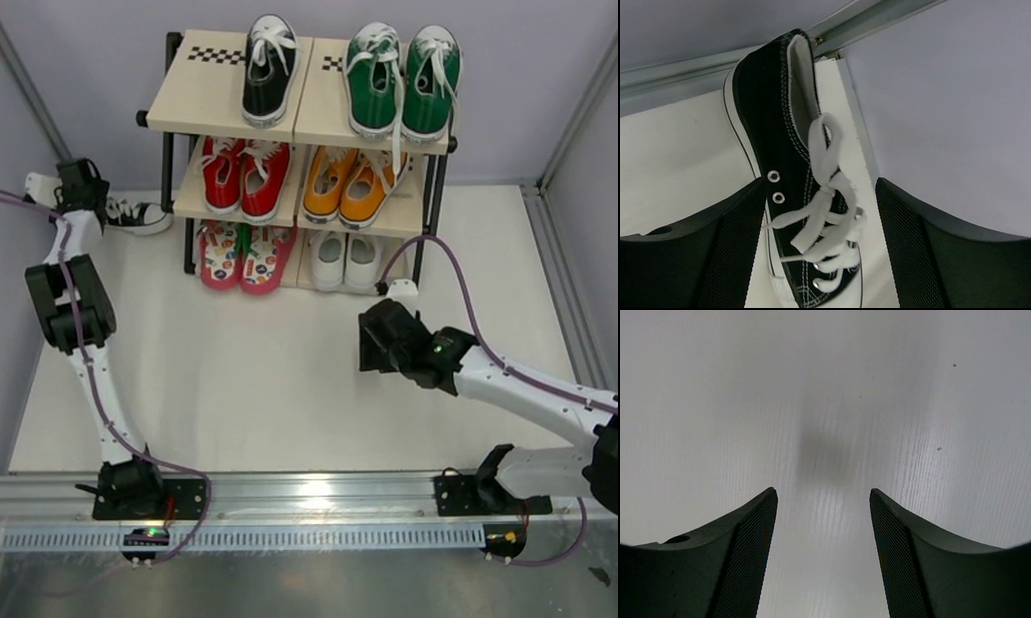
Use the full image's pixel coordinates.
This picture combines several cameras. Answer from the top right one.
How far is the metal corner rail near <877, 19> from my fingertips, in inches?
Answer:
6.7 inches
